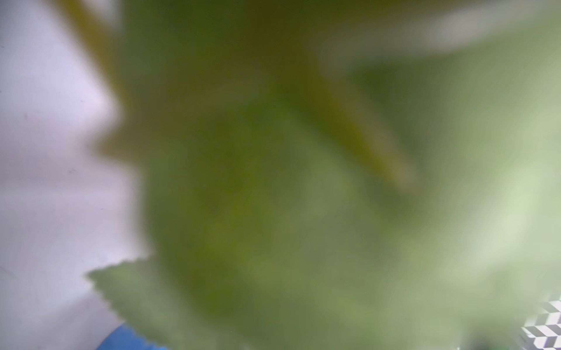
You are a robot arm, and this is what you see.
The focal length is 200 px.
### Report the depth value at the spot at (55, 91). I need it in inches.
5.7in.

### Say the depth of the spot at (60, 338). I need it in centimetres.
11.0cm.

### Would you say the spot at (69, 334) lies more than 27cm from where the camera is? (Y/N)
N.

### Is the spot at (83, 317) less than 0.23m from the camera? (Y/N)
Y.

